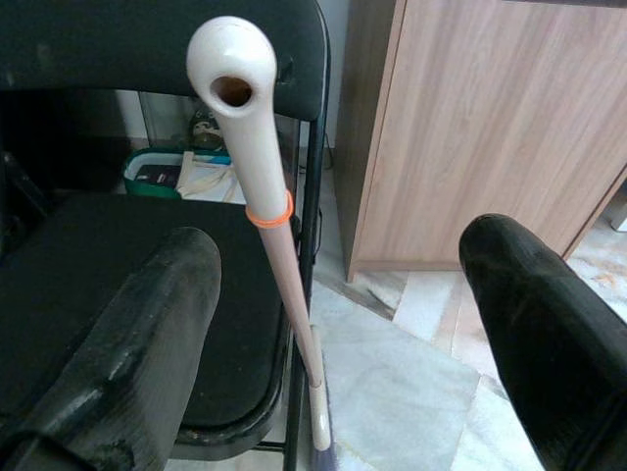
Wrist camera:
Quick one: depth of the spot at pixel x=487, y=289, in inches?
Approximately 4in.
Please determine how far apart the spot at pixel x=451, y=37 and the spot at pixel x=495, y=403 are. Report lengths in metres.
Close to 0.72m.
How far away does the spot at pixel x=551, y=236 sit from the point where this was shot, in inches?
Somewhere near 39in.
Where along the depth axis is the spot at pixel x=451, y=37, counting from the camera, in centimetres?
It's roughly 66cm from the lens.
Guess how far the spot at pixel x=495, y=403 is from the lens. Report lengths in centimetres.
84cm, roughly.
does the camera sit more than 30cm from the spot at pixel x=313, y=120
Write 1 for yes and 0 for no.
1
